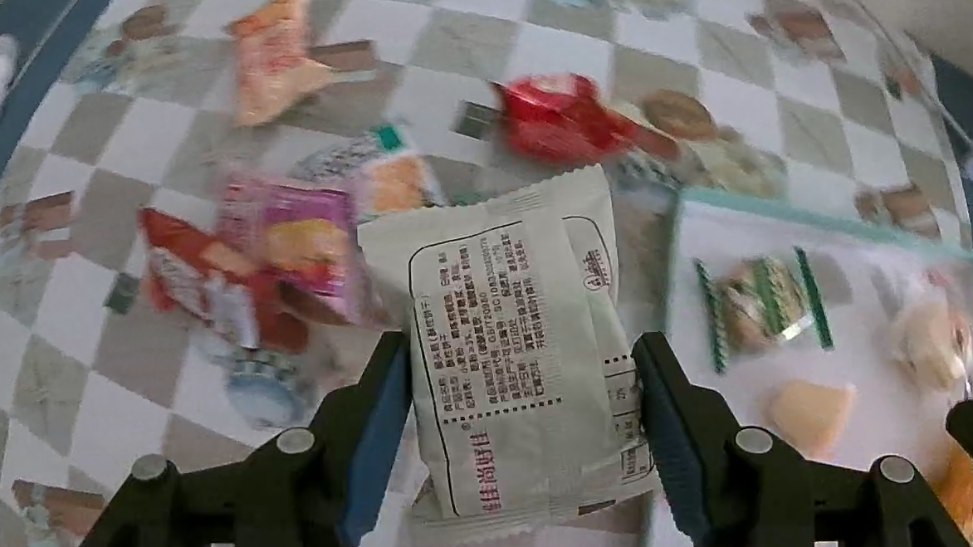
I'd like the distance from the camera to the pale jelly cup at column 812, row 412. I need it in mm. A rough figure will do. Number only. 224
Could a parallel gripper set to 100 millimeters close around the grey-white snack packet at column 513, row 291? Yes.
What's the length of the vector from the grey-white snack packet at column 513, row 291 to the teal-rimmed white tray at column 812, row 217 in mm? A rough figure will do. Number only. 247
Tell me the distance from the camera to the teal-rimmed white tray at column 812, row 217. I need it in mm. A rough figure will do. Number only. 276
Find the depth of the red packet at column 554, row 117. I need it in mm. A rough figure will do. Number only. 256
